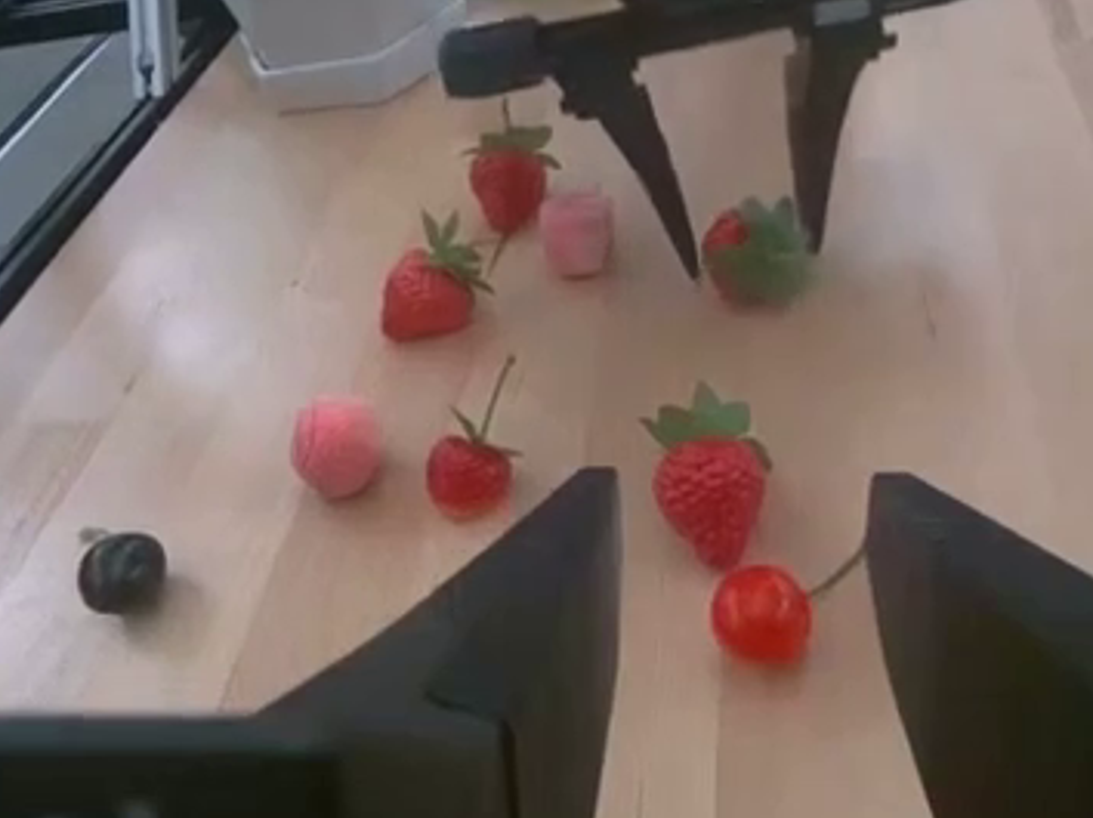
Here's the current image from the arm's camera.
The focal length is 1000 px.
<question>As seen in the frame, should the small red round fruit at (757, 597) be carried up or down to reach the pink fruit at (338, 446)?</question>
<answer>up</answer>
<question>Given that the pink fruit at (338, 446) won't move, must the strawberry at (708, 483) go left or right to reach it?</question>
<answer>left</answer>
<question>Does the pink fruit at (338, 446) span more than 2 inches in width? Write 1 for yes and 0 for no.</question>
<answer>0</answer>
